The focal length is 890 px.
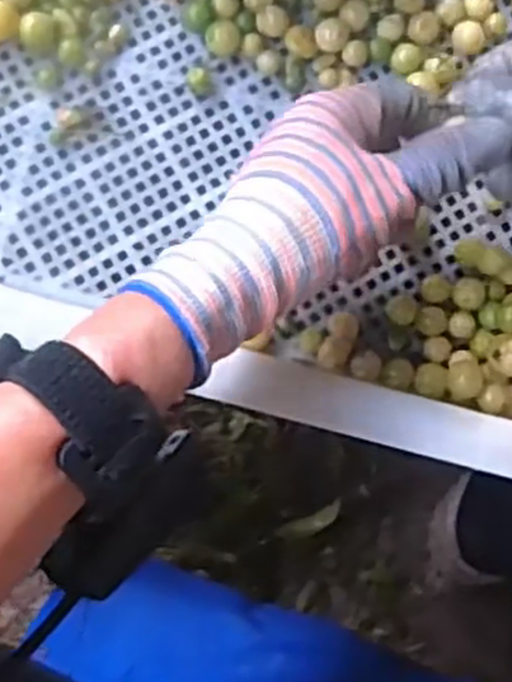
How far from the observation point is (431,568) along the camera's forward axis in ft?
2.35

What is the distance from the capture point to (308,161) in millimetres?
323

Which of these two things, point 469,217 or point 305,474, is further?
point 305,474

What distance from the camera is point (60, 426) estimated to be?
10.57 inches

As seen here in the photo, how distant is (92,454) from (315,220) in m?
0.11

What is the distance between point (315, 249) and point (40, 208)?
0.557 feet

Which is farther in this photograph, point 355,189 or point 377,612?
point 377,612

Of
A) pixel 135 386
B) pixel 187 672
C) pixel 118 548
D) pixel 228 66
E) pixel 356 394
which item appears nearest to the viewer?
pixel 135 386

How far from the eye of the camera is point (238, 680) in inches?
20.04

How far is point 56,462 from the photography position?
0.27 metres

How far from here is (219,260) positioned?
0.997 feet

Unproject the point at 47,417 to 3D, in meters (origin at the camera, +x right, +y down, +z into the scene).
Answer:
(-0.064, 0.023, 0.268)

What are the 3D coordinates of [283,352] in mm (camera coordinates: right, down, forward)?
(13, 5, 428)

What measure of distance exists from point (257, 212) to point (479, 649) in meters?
0.53

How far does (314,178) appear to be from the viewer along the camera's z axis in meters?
0.32

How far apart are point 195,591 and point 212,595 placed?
11 millimetres

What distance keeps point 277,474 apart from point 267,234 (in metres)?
0.41

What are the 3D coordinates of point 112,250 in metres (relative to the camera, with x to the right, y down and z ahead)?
(-0.070, -0.044, 0.423)

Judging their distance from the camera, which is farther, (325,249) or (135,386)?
(325,249)

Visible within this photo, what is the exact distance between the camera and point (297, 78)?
439mm

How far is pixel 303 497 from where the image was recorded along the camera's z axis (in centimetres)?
70.2

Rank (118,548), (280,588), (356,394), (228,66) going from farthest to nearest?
(280,588)
(228,66)
(356,394)
(118,548)

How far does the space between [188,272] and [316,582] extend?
0.46 m
